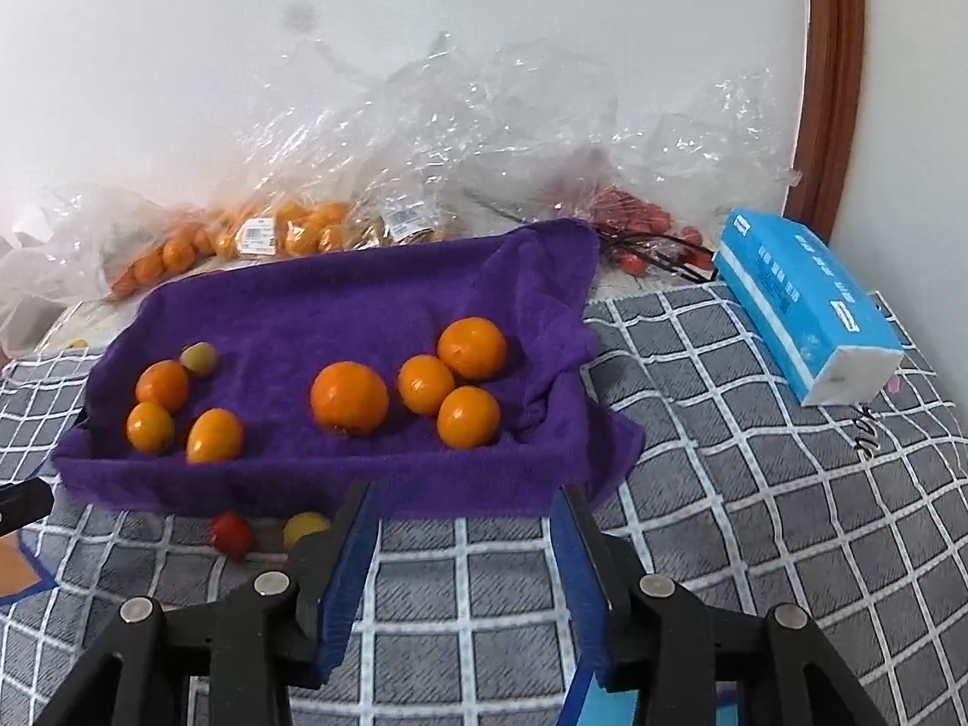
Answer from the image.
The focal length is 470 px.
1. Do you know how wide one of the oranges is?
roughly 4.4 centimeters
